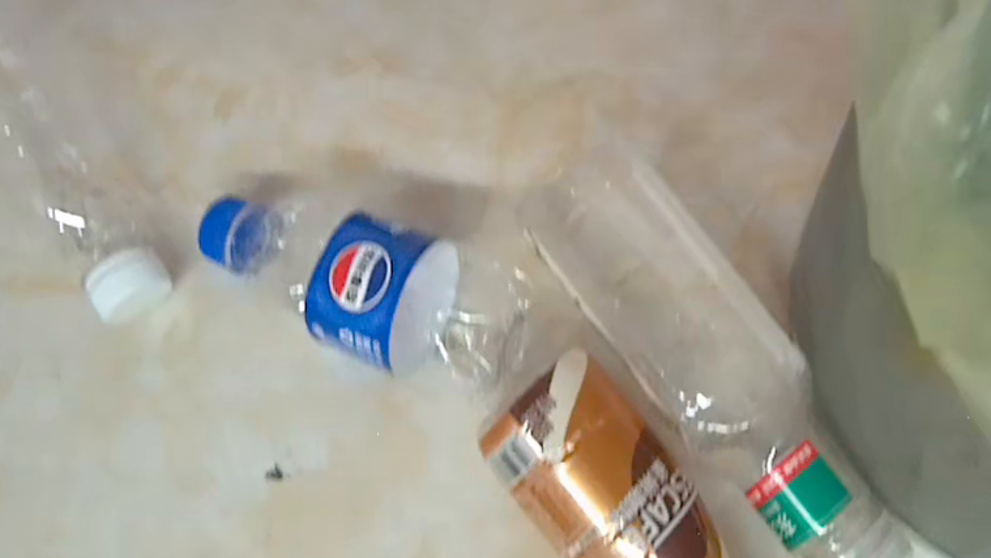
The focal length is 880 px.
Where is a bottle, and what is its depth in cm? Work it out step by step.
Pixel: (710, 357)
Edge pixels: (669, 418), (783, 333)
Span in pixels = √((783 - 669)² + (418 - 333)²) = 142 px
True span ≈ 5.6 cm
Distance = focal length · true span / span in pixels = 880 · 5.6 / 142 = 34.7 cm
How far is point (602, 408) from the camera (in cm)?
34.1
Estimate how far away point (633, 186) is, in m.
0.38
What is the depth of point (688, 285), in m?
0.36
